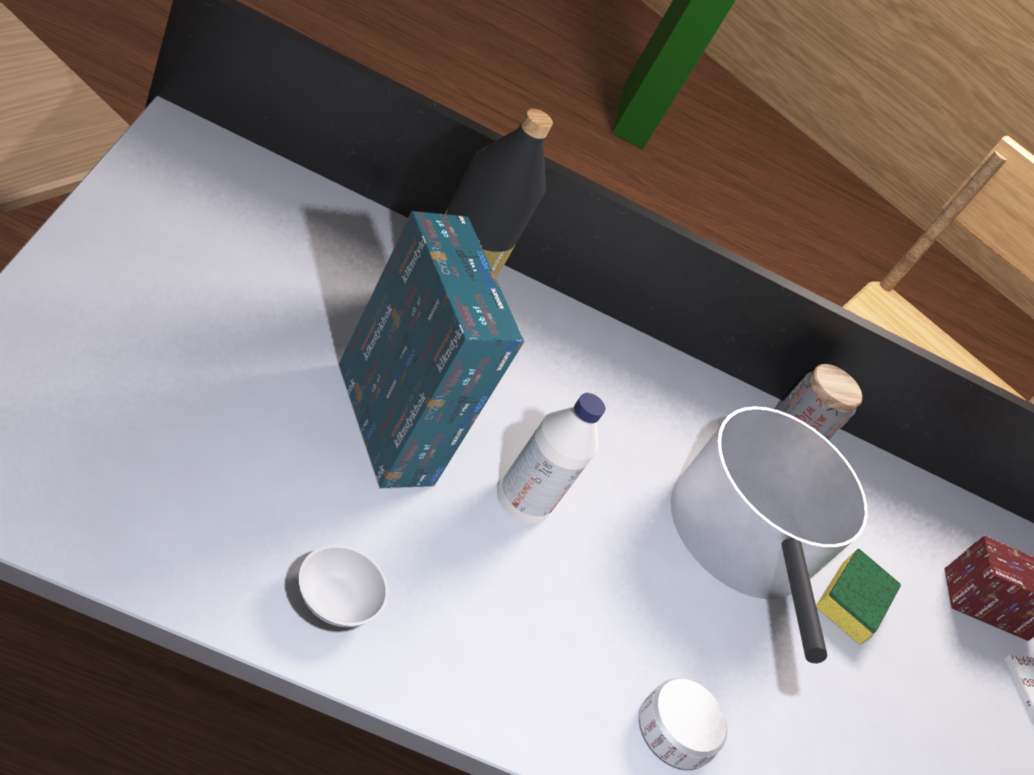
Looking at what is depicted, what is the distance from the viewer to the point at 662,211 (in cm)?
321.1

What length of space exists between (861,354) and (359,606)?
801 mm

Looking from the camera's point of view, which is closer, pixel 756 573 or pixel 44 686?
pixel 756 573

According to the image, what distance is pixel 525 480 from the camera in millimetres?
1256

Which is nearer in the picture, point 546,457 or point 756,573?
point 546,457

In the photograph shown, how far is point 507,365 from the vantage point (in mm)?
1141

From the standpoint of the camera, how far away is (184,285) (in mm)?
1312

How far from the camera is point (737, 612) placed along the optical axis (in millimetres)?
1339

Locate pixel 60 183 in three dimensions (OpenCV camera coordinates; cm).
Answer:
(-64.1, -28.6, 165.6)

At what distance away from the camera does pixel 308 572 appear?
3.649 feet

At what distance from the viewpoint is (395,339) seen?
1209 mm

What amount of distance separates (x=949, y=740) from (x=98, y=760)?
110.5 centimetres

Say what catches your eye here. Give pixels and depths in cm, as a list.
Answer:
- box (427, 350): 114.7 cm
- bowl (343, 585): 113.3 cm

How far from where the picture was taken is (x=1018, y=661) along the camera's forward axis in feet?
4.845

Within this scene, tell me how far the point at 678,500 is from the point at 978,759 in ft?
1.468

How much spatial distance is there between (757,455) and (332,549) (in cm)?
59.8

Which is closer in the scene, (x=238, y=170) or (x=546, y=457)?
(x=546, y=457)

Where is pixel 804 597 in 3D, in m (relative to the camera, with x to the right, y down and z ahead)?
(0.294, 0.215, 1.207)
